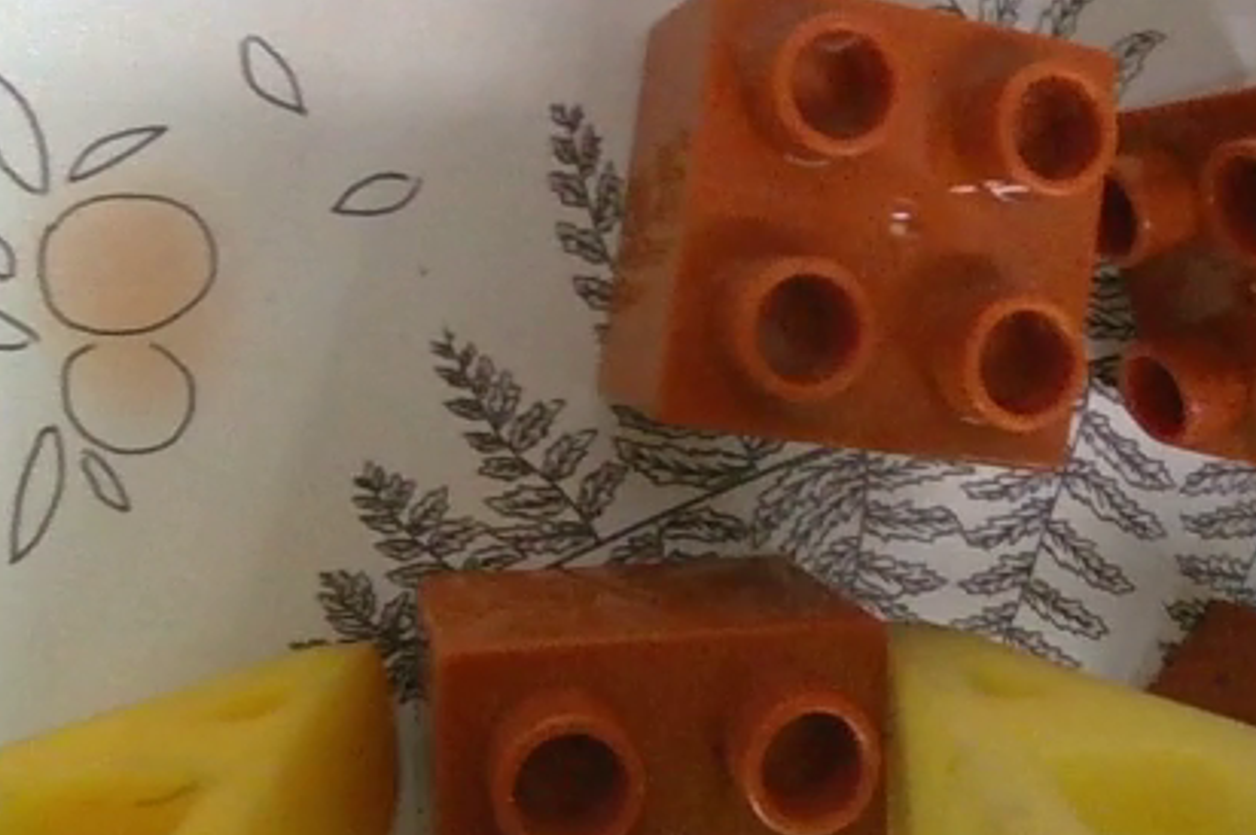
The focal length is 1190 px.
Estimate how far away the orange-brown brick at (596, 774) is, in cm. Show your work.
Real size ≈ 3.0 cm
Edges: (434, 774), (882, 774)
Size in pixels = 882 - 434 = 448 px
Depth = focal length × real size / size in pixels = 1190 × 3.0 / 448 = 8.0 cm
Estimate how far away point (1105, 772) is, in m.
0.071
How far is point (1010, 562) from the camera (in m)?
0.106
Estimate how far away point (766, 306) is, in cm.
8.0
